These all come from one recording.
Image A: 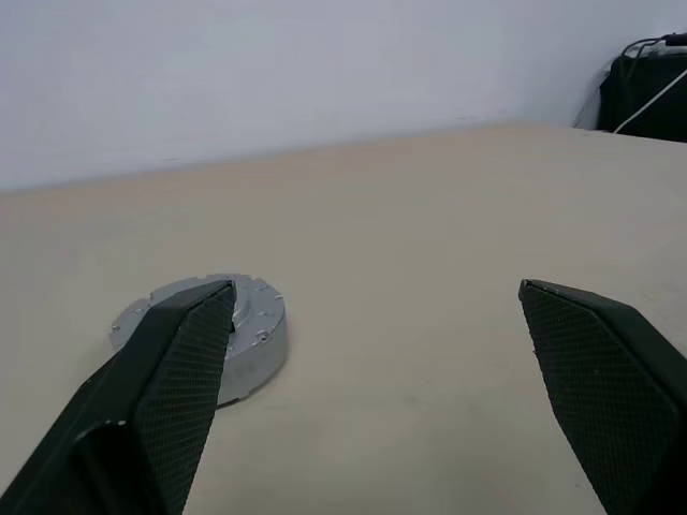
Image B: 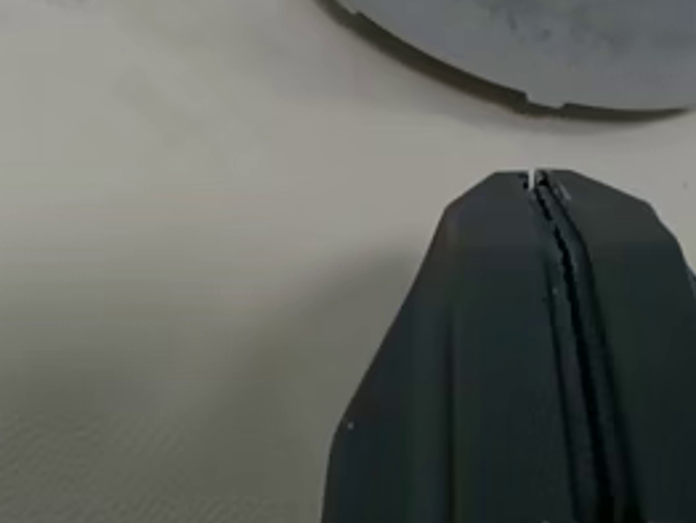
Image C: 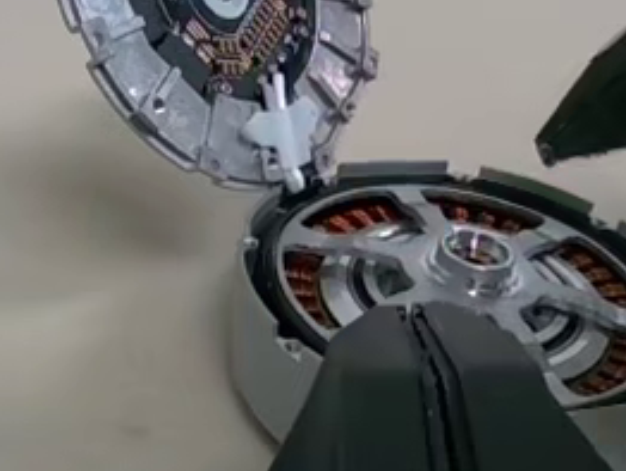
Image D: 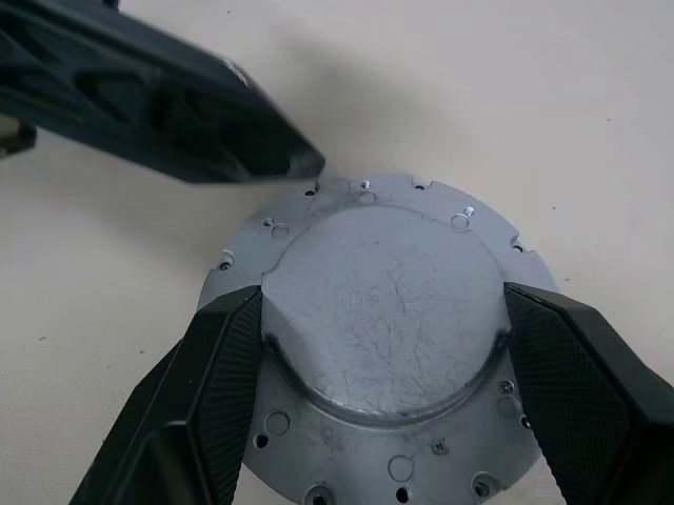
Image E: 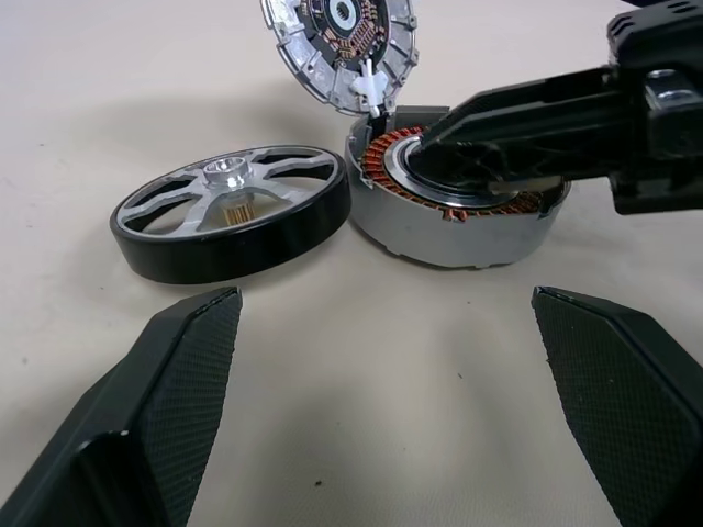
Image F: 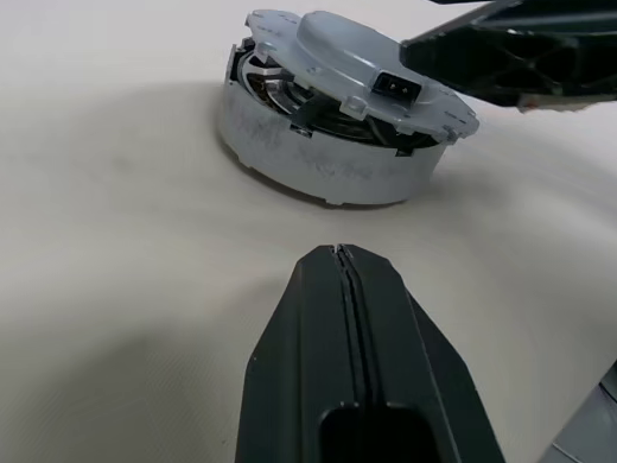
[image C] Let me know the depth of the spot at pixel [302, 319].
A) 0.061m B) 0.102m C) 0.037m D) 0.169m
D)
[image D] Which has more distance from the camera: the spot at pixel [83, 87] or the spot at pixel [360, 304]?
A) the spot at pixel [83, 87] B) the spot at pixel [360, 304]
B)
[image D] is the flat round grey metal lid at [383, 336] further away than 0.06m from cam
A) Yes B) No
A)
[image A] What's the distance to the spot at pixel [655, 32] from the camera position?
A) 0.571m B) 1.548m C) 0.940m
C)
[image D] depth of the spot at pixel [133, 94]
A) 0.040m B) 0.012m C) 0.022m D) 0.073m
D)
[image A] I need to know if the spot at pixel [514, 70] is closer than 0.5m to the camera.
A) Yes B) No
B)
